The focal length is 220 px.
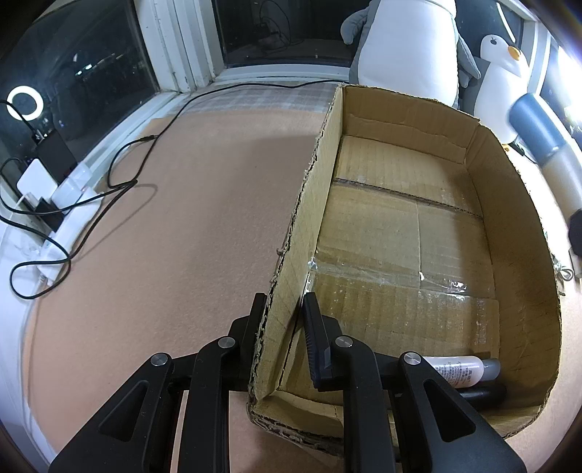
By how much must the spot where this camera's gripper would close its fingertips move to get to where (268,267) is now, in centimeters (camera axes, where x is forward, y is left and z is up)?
(1.7, 1.3, 1.7)

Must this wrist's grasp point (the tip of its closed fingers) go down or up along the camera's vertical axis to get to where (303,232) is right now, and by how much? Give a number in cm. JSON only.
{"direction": "up", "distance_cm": 3.9}

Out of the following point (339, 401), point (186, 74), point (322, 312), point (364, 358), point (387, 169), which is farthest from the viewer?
point (186, 74)

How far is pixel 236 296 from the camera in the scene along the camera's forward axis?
0.455 feet

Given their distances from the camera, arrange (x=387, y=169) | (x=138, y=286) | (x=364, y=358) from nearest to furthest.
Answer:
(x=364, y=358)
(x=138, y=286)
(x=387, y=169)

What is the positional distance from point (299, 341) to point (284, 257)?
62 millimetres

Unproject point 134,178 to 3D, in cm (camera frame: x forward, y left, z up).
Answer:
(22.0, 18.8, 7.8)

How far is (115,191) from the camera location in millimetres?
208

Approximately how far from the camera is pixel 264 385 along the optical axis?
0.074m

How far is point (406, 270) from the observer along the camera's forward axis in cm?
13.4

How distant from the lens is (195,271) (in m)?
0.150

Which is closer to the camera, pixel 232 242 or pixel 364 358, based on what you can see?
pixel 364 358

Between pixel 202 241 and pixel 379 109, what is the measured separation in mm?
207

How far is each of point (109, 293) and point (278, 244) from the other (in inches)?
6.05

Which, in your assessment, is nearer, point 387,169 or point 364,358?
point 364,358

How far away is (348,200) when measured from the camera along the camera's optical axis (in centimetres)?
16.8

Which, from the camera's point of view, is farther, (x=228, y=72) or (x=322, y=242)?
(x=228, y=72)

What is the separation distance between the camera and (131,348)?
120 mm

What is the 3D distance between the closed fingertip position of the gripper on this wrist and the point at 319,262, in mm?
32

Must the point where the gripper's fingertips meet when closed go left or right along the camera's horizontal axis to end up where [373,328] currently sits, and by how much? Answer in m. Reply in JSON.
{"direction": "right", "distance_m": 0.051}

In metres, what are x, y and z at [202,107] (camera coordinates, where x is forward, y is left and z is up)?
(0.312, 0.145, 0.228)

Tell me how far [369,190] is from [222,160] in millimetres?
148

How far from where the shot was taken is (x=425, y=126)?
17.7 cm

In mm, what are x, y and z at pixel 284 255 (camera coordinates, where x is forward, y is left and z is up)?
(82, 1, -5)

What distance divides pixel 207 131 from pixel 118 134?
0.192m

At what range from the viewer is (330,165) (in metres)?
0.162

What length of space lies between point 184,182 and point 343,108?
0.178 m
